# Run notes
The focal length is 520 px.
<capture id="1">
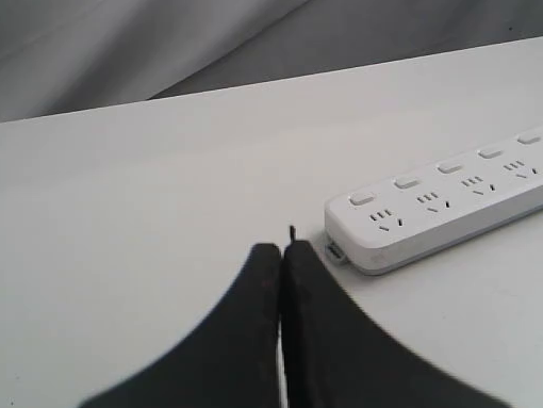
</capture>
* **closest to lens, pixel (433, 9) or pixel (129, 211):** pixel (129, 211)
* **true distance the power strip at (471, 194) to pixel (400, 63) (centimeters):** 35
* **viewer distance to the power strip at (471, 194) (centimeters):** 39
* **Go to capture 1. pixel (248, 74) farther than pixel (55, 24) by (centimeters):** 17
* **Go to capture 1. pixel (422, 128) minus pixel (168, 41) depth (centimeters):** -39
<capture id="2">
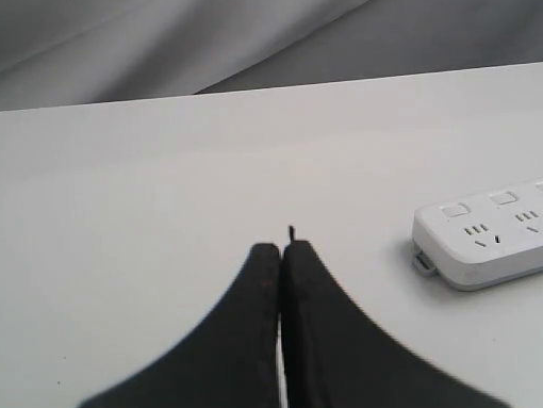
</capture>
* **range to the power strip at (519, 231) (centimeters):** 36
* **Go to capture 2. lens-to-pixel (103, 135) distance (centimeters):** 59
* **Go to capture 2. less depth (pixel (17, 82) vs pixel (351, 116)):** pixel (351, 116)
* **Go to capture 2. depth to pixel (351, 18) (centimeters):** 98
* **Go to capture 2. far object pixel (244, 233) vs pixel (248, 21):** pixel (248, 21)
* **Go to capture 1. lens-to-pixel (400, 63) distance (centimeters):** 68
